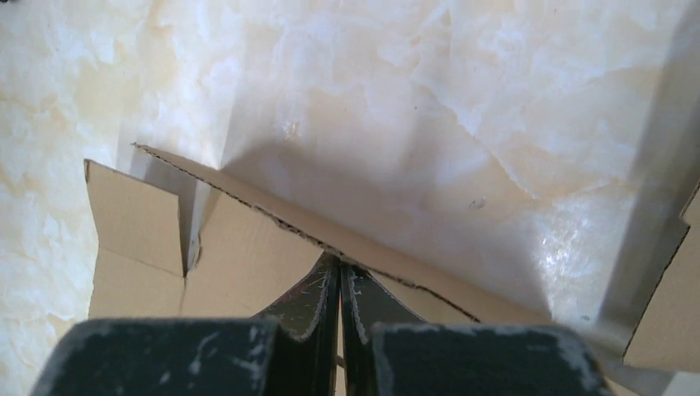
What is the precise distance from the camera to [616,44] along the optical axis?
0.425 feet

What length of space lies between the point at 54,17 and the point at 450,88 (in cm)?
23.1

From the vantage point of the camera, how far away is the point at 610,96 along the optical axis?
133 millimetres

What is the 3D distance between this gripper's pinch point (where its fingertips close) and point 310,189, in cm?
4.1

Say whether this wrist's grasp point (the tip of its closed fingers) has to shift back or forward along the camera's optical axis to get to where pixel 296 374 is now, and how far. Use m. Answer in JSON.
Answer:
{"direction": "back", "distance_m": 0.101}

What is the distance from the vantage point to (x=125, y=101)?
7.97 inches

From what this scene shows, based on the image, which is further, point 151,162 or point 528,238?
point 151,162

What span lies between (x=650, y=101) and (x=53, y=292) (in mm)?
361

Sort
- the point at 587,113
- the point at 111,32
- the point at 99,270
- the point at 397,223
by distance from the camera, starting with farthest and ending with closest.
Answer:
the point at 99,270, the point at 111,32, the point at 397,223, the point at 587,113

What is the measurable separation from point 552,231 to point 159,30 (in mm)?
215

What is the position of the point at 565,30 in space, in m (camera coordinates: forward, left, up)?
(0.133, -0.081, 0.064)

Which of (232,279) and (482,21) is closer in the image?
(482,21)

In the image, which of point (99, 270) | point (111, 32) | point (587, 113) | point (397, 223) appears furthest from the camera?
point (99, 270)

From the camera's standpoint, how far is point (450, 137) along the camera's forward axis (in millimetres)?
153

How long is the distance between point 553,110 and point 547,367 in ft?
0.442

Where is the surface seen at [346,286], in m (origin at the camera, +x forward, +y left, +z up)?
(0.098, 0.001, -0.024)

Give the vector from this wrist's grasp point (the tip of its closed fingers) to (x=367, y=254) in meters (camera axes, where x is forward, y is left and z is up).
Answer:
(0.007, -0.012, -0.003)

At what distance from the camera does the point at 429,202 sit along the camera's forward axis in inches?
6.33

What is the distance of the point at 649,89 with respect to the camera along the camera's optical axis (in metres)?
0.129

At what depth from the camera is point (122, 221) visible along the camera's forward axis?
0.202 metres

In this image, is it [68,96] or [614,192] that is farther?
[68,96]

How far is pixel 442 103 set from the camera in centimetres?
15.1

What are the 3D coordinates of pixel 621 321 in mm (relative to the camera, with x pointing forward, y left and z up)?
(145, -112, -50)

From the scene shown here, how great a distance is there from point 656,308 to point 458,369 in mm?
138

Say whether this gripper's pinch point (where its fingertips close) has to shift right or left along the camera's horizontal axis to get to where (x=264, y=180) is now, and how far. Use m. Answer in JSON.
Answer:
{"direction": "left", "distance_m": 0.040}

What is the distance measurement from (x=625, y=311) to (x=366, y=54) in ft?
0.503

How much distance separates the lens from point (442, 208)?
15.9 centimetres
